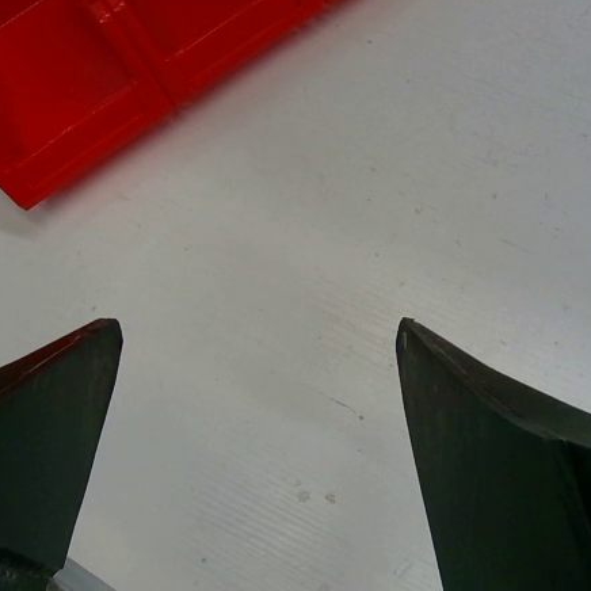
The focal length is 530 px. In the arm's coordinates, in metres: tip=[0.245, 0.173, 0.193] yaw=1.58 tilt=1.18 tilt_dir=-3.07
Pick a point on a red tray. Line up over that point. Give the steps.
Red tray: at (49, 49)
Where the gripper would land: (314, 385)
Gap right in the picture ≈ -0.198 m
Gap up in the picture ≈ 0.253 m
Picture right, in the arm's axes = (cos(yaw), sin(yaw)) = (cos(1.58), sin(1.58)) = (-0.009, 1.000)
Picture up, in the arm's axes = (-sin(yaw), cos(yaw)) = (-1.000, -0.009)
Move = gap right × picture right + gap up × picture up = -0.198 × (-0.009, 1.000) + 0.253 × (-1.000, -0.009) = (-0.251, -0.200) m
New position = tip + move = (0.245, 0.173) + (-0.251, -0.200) = (-0.006, -0.027) m
Length of the move = √((-0.251)² + (-0.200)²) = 0.321 m
Already lined up (within 0.02 m)? 0.321 ≥ 0.02, so no
